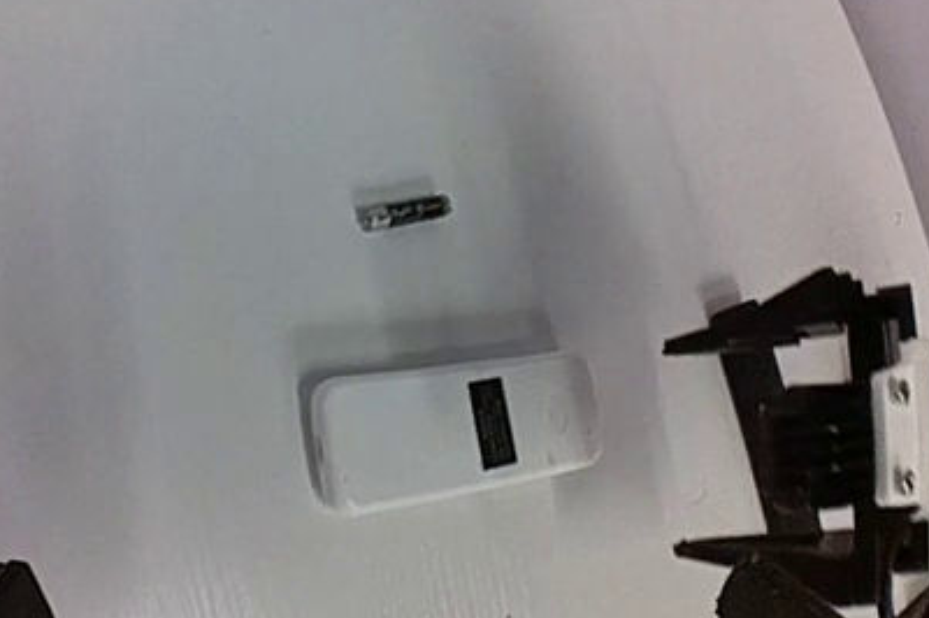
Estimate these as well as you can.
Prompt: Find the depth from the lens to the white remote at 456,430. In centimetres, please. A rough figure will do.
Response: 31 cm

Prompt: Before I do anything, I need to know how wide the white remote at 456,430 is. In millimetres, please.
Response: 53 mm

